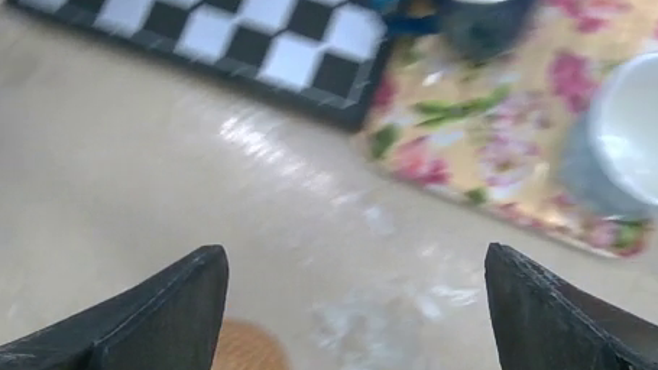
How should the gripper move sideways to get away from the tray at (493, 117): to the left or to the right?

Left.

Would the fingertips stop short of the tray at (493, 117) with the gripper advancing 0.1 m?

Yes.

